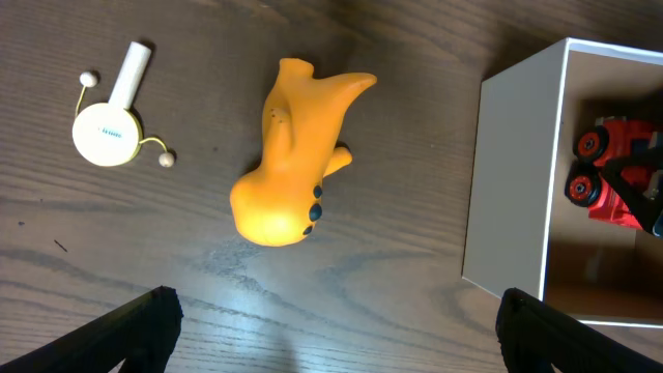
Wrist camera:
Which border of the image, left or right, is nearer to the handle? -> Left.
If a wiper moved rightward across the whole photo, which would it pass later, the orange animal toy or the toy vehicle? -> The toy vehicle.
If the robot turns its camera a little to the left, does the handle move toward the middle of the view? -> Yes.
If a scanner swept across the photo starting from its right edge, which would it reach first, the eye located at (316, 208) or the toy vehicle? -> The toy vehicle.
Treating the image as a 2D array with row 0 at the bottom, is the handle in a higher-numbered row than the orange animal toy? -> Yes.
